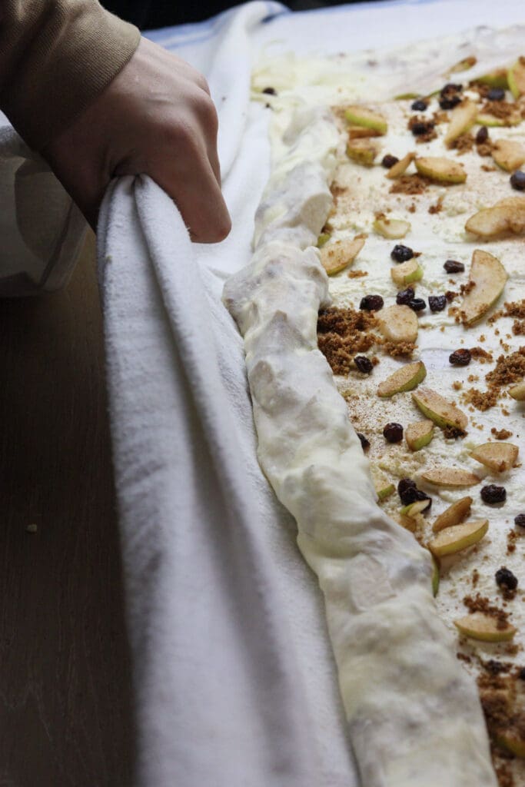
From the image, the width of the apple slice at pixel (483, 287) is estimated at 0.022m.
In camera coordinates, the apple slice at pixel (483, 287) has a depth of 0.851m.
